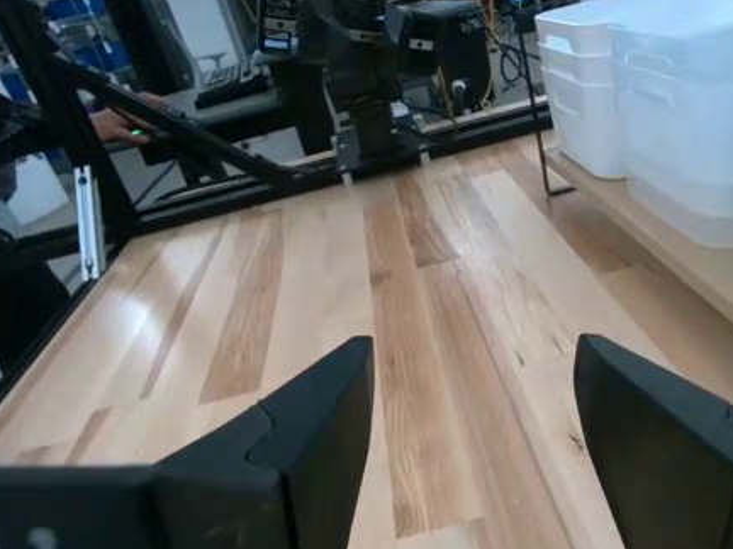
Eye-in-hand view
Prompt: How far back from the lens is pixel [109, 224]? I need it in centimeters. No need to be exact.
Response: I'd say 77cm.

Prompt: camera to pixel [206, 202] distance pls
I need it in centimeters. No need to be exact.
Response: Around 76cm.

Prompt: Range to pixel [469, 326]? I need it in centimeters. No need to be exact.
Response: Depth: 39cm.

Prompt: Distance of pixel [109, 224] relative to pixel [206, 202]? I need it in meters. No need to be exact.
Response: ~0.13m

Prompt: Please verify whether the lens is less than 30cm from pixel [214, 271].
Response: No.

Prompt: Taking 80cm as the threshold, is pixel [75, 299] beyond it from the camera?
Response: No.

